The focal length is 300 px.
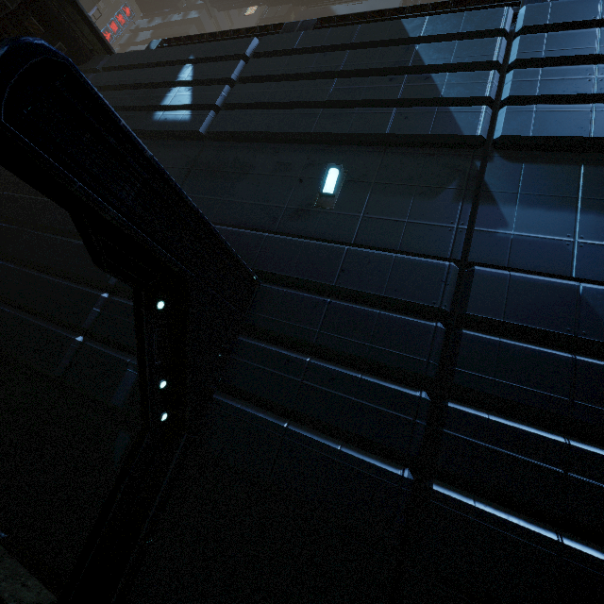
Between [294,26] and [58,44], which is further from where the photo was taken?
[58,44]

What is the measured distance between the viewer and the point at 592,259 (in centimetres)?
402

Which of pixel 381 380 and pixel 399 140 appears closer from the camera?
pixel 381 380

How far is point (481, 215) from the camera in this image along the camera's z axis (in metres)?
4.68

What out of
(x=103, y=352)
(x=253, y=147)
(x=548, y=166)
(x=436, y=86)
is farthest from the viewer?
(x=253, y=147)

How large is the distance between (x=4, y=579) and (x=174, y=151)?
324 inches

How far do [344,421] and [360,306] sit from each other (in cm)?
160

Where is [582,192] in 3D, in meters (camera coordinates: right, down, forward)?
(4.09, -1.60, 4.40)

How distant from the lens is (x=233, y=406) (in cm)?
431

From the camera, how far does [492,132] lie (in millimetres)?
5480

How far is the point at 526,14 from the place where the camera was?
5.82 m

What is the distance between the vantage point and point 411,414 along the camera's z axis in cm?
368

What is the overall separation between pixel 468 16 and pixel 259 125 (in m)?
4.84

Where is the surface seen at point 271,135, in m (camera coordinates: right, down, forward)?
(-0.66, -3.59, 6.50)

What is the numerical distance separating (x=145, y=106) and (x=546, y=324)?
34.0 ft

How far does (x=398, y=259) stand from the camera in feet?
14.9

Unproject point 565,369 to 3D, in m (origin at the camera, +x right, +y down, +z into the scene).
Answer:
(3.01, 0.77, 3.45)

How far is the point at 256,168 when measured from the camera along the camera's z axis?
254 inches

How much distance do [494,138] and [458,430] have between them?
4.67m

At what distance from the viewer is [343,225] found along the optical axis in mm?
5289

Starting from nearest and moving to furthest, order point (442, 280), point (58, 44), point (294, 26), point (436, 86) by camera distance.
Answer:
point (442, 280) < point (436, 86) < point (294, 26) < point (58, 44)

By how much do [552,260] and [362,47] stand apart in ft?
20.6

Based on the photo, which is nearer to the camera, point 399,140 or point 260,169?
point 399,140
